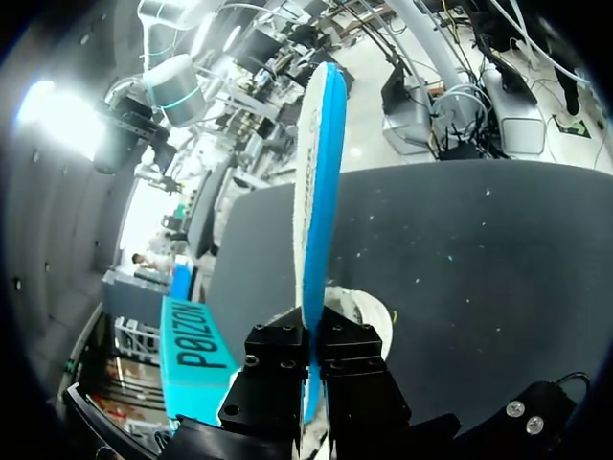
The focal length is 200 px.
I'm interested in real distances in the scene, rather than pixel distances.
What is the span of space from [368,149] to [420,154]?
1.612 ft

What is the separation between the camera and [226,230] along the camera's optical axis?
627 millimetres

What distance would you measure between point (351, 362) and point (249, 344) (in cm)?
4.1

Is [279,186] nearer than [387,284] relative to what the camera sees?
No

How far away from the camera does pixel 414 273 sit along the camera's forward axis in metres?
0.160

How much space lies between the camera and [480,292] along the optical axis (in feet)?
0.362

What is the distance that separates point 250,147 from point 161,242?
328.4cm

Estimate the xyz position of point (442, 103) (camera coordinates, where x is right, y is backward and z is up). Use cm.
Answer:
(54.5, -57.5, 55.3)

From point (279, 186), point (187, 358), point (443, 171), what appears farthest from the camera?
point (279, 186)

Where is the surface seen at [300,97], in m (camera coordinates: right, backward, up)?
(-0.120, -1.688, 1.389)

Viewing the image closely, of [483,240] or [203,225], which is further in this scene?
[203,225]

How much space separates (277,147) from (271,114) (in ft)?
1.318

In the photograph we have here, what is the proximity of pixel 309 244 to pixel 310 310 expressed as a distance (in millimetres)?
32

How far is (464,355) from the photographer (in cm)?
10.2

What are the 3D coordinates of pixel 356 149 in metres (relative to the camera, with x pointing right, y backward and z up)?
(0.326, -1.366, 0.628)

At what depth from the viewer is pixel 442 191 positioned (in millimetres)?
158

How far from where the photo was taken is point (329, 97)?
0.060 m

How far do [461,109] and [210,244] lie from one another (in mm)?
1534

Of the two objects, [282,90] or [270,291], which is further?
[282,90]

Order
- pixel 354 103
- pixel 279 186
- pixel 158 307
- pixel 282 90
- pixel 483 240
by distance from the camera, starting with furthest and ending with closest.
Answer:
pixel 282 90 → pixel 354 103 → pixel 158 307 → pixel 279 186 → pixel 483 240

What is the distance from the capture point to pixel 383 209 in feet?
0.676

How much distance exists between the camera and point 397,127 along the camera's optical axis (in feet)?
2.486

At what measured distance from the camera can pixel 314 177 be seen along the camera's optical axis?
0.234 ft
